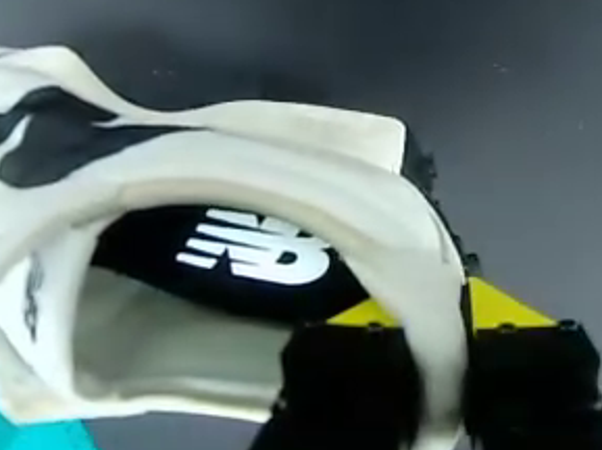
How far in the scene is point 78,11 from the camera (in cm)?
25.2

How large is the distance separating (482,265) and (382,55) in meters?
0.142

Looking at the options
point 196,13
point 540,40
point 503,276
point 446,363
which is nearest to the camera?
point 446,363

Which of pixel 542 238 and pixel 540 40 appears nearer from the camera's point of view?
pixel 540 40

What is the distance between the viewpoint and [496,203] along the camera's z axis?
24.0cm

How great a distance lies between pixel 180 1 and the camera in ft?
0.771

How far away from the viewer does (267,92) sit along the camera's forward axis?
24.4 centimetres

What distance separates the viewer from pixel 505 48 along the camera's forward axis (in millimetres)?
208

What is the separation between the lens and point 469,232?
25.0cm

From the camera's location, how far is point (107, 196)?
0.101m

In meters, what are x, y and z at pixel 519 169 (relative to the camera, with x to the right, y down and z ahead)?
(0.126, -0.030, 0.230)

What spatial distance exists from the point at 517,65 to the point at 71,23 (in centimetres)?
29.5

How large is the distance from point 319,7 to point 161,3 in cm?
10.2

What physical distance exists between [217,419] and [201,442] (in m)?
0.048

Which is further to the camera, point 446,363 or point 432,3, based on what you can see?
point 432,3

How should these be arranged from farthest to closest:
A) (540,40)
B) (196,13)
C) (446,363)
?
(196,13)
(540,40)
(446,363)

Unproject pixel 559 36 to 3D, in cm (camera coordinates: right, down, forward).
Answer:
(14.2, -10.4, 19.8)

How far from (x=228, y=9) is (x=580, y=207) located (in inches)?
9.68

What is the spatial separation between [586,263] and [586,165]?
6.9 centimetres

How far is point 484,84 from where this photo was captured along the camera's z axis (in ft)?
0.712

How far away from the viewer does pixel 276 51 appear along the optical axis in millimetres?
234

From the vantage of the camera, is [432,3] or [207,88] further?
[207,88]

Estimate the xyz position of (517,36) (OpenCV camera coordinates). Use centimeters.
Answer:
(11.7, -10.3, 20.3)
